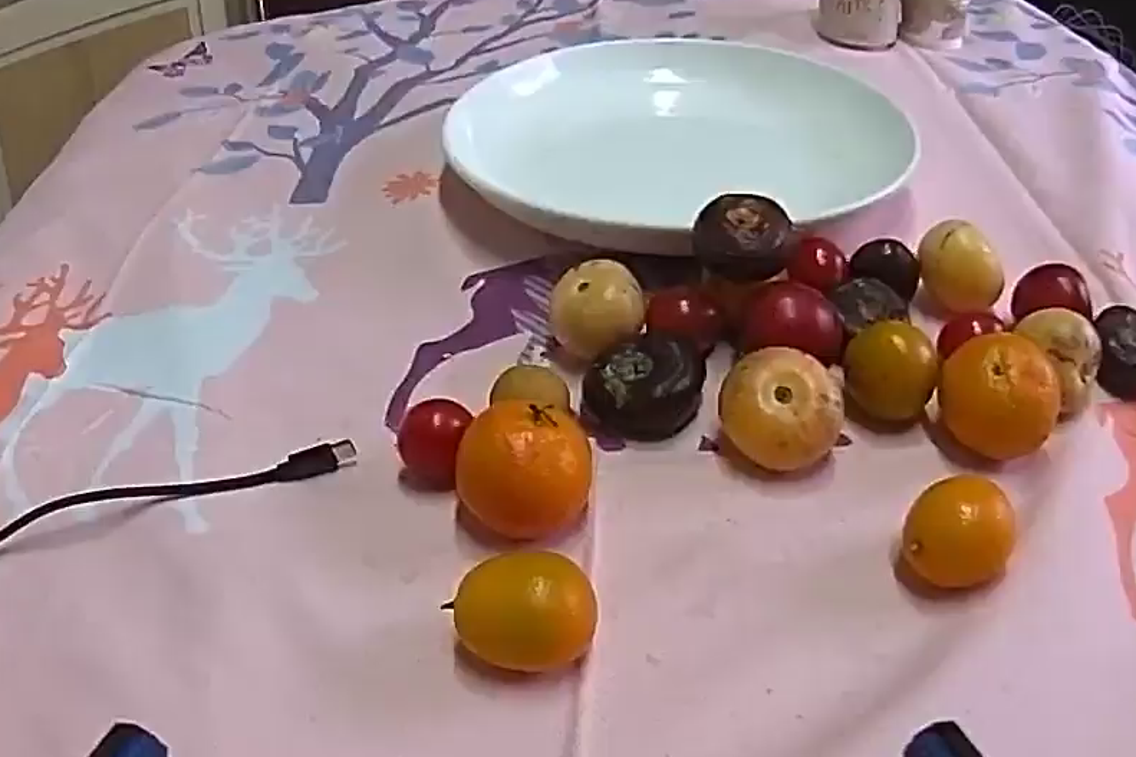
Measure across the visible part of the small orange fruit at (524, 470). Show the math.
Real span ≈ 4.3 cm
Endpoints: (456, 459), (591, 481)
Span in pixels = sqrt((591 - 456)^2 + (481 - 459)^2) = 137 px
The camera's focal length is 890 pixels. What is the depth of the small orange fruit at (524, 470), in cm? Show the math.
Depth = focal length * real span / span in pixels = 890 * 4.3 / 137 = 27.9 cm
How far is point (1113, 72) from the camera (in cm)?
53.9
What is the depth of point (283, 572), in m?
0.292
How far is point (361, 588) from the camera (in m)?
0.286
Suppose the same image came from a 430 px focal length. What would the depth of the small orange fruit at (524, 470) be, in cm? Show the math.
Depth = focal length * real span / span in pixels = 430 * 4.3 / 137 = 13.5 cm
